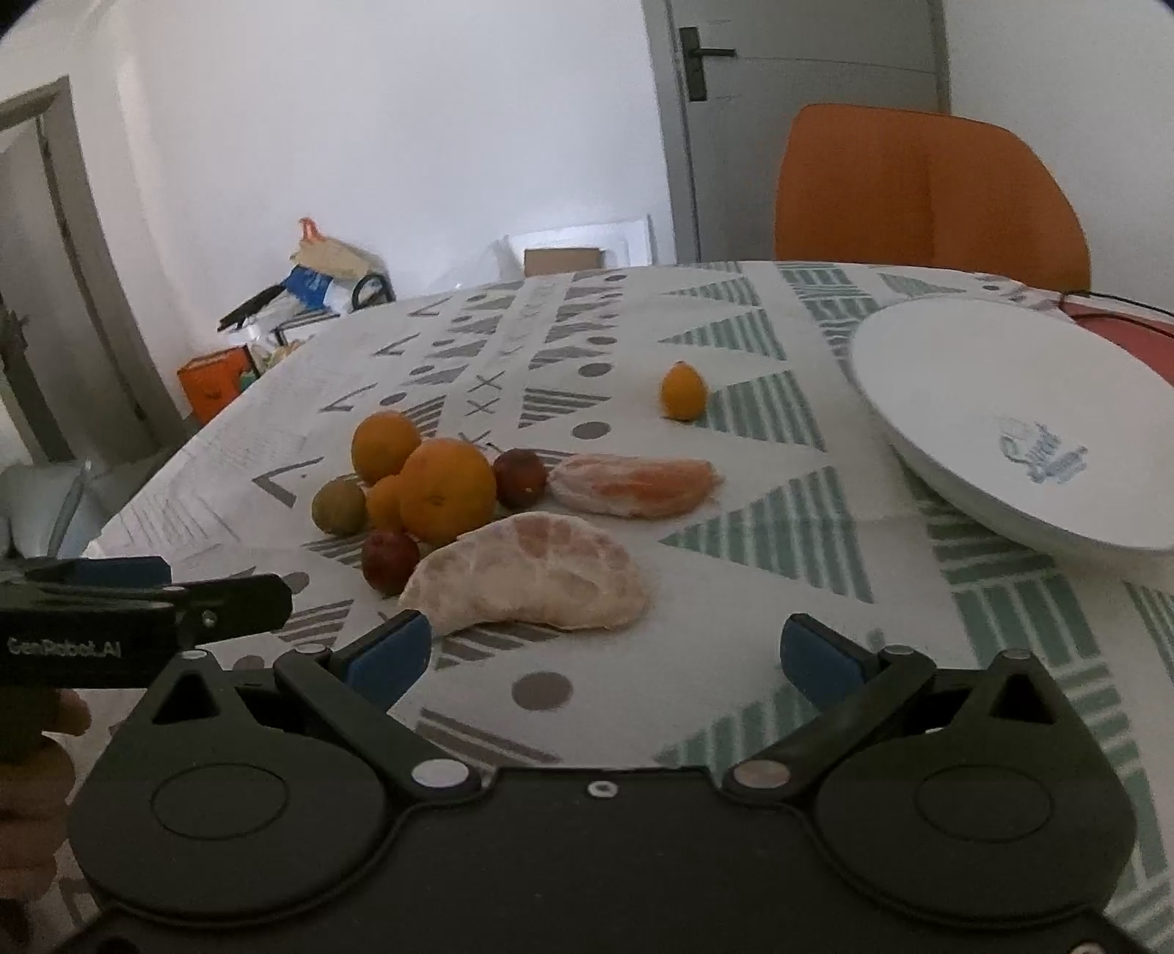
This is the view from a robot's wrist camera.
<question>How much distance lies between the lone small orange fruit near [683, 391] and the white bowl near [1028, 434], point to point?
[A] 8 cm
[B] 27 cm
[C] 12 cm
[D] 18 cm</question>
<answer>D</answer>
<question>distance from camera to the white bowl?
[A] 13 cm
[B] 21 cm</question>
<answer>B</answer>
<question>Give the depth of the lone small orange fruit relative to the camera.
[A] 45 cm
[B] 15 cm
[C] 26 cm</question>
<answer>C</answer>
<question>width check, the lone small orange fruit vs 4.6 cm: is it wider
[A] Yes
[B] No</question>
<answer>B</answer>
